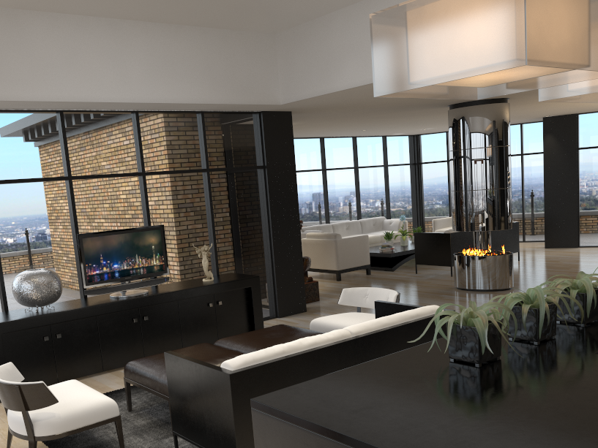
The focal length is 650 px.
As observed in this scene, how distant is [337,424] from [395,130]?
12.7m

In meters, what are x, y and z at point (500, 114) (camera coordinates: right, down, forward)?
(2.81, -1.52, 9.24)

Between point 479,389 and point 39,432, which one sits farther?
point 39,432

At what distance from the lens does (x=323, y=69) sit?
734cm

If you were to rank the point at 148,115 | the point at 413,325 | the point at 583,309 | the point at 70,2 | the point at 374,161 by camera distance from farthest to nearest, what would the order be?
the point at 374,161
the point at 148,115
the point at 70,2
the point at 413,325
the point at 583,309

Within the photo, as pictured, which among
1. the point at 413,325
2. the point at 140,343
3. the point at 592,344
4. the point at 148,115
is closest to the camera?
the point at 592,344

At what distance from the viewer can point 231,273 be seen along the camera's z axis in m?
8.00

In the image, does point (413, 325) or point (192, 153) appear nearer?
point (413, 325)

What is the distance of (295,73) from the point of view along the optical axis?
25.3ft

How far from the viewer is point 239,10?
719cm

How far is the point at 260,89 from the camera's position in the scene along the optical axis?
780cm

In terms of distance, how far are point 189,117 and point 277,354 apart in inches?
186

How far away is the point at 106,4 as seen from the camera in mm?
6419

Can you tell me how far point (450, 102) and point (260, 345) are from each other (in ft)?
17.7

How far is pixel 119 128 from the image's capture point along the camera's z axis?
24.2 feet

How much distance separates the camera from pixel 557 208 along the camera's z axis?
13.7 m

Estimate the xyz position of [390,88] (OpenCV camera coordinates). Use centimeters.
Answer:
(28, -42, 206)

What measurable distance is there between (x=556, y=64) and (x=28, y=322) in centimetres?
545

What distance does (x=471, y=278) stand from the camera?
954 centimetres

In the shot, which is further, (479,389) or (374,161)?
(374,161)

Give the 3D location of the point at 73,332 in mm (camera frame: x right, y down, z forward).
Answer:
(-2237, 1073, 6319)

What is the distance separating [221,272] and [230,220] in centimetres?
69

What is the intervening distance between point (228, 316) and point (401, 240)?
650 centimetres
